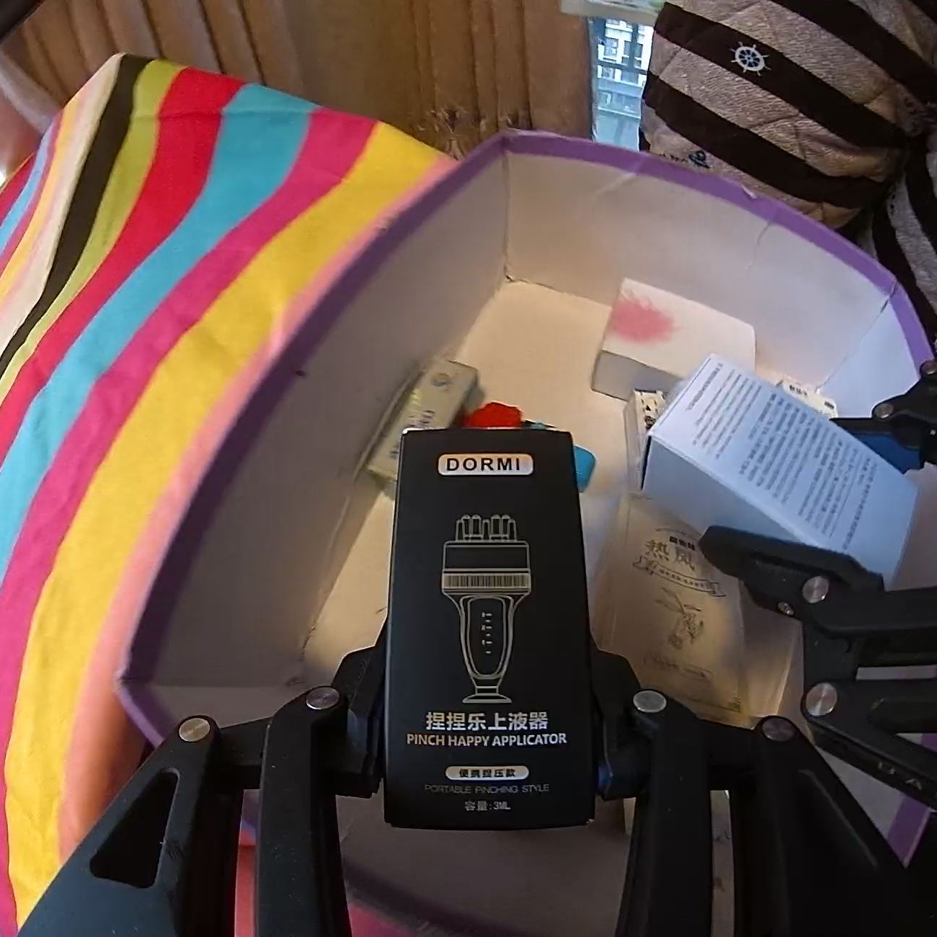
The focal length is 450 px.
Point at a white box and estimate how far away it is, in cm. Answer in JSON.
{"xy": [661, 336], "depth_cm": 22.1}
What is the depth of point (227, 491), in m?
0.12
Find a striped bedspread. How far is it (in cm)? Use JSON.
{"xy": [112, 382], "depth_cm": 13.9}
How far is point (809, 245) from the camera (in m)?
0.17
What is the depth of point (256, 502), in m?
0.14
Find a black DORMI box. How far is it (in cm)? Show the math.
Location: (489, 659)
Edge pixels: (388, 629), (588, 629)
Apparent size = 588 - 388 = 200 px
True size ≈ 3.8 cm
Depth = focal length × true size / apparent size = 450 × 3.8 / 200 = 8.6 cm
